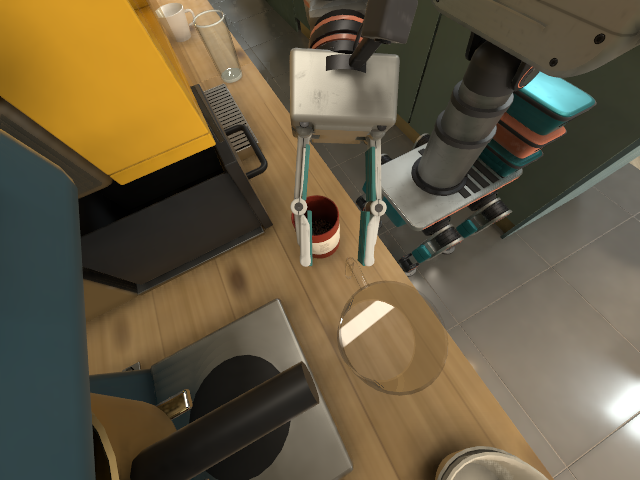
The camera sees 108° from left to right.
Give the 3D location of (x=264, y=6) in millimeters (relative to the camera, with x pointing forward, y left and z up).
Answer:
(2742, 647, 2722)

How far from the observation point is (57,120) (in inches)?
6.72

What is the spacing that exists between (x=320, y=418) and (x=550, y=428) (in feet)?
4.285

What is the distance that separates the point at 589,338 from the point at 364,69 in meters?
1.621

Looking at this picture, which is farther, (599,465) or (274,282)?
(599,465)

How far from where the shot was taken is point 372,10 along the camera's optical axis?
0.148 metres

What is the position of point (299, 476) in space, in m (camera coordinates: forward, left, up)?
(0.262, 0.023, -0.264)

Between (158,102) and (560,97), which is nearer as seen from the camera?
(158,102)

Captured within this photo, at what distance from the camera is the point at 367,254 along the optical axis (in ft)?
0.814

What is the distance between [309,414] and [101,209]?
43.7cm

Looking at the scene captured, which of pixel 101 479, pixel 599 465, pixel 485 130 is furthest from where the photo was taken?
pixel 599 465

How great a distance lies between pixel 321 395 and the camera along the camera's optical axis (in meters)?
0.294

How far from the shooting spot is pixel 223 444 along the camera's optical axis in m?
0.091

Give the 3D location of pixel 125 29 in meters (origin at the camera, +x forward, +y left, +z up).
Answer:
(0.151, 0.125, 0.135)

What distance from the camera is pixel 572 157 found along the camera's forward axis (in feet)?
2.852

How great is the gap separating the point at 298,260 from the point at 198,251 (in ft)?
0.537

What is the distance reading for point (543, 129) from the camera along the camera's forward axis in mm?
661

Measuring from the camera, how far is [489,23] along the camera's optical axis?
433 mm

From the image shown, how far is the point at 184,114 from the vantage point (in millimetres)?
207

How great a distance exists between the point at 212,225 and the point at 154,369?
212 mm

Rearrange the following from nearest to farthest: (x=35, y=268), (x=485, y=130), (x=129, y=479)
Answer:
(x=35, y=268) < (x=129, y=479) < (x=485, y=130)

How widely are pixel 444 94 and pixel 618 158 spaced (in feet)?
2.454

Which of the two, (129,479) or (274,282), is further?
(274,282)
